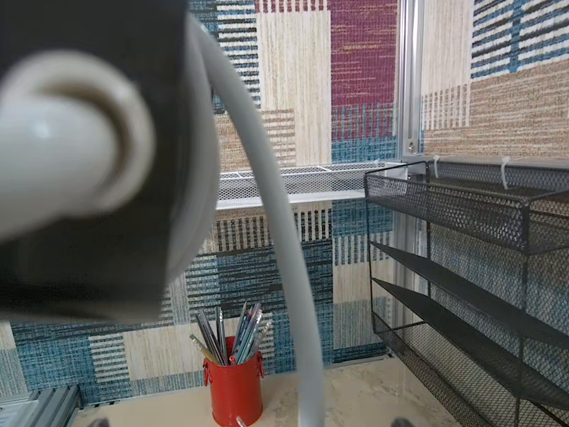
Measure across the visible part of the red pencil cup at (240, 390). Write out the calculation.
True size: about 8.6 cm
Opposite edges: (211, 395), (260, 388)
Size in pixels = sqrt((260 - 211)^2 + (395 - 388)^2) = 49 px
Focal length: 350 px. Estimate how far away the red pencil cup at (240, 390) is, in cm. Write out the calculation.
Distance from the camera = focal length * true size / size in pixels = 350 * 8.6 / 49 = 61.4 cm
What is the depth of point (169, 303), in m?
0.739
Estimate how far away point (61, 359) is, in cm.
73.8
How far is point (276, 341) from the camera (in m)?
0.791
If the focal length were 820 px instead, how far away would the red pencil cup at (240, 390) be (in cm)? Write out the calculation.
Distance from the camera = focal length * true size / size in pixels = 820 * 8.6 / 49 = 143.9 cm
